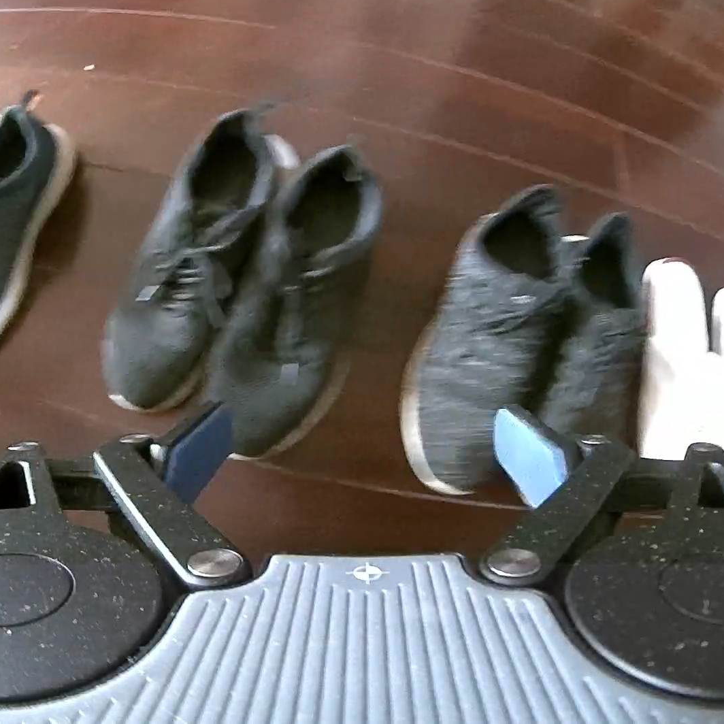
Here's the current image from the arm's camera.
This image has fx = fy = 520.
**Scanning the image like a line of English text, which would you come to first, the black sneaker at (279, 366) or the grey laced shoe at (479, 356)?
a) the black sneaker
b) the grey laced shoe**
a)

**In pixel coordinates, is x of the grey laced shoe at (479, 356) minus x of the black sneaker at (279, 366) negative or positive?
a) negative
b) positive**
b)

